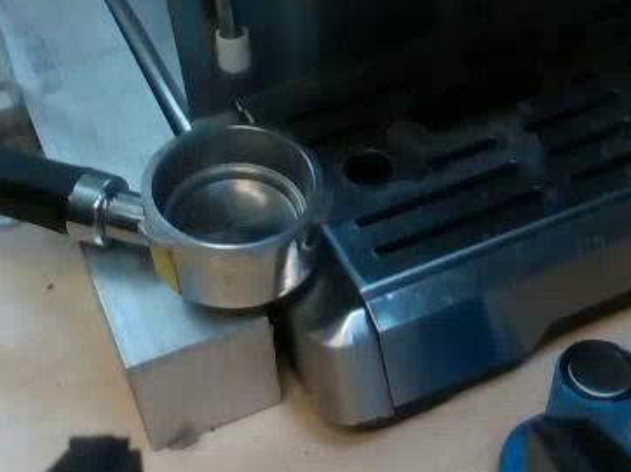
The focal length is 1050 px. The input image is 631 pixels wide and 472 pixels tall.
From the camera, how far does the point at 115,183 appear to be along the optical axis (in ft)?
1.215

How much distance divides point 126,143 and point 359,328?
0.136 metres

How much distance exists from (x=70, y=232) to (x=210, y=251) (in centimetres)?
7.5

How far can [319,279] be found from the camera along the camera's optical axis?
36.2 centimetres

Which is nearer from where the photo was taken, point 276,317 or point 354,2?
point 276,317

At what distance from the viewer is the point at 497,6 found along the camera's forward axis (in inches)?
17.77

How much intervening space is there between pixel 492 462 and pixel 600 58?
172 mm

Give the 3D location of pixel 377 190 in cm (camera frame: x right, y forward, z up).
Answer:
(2.3, 38.7, 1.7)

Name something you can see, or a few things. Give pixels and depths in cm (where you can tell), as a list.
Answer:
- metal holder (237, 213): 36.9 cm
- espresso machine (572, 161): 39.2 cm
- blue tamper (590, 413)
- metal block (203, 373): 36.4 cm

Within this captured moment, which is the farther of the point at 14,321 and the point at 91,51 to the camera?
the point at 91,51

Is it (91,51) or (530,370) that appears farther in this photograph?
(91,51)

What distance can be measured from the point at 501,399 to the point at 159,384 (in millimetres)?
126

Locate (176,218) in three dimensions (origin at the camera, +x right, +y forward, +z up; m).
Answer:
(-0.047, 0.356, 0.006)

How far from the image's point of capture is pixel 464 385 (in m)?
0.393

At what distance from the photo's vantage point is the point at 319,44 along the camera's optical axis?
1.397ft

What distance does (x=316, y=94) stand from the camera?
0.429 m

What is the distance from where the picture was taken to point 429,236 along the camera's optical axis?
37.4 centimetres

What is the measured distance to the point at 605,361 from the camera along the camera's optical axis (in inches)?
12.37
